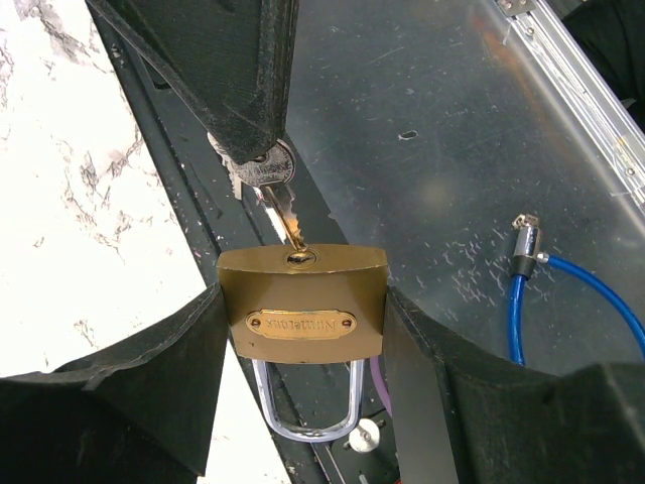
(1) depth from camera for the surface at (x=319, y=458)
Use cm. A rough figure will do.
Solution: It's roughly 36cm from the lens.
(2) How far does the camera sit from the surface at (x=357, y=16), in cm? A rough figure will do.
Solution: That's 52cm.
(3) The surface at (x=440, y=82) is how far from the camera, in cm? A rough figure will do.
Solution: It's about 51cm away.
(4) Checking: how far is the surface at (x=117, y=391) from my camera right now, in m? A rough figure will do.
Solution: Maybe 0.06m.
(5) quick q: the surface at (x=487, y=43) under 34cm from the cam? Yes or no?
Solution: no
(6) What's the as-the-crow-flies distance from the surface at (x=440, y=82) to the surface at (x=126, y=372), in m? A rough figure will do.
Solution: About 0.53m apart.
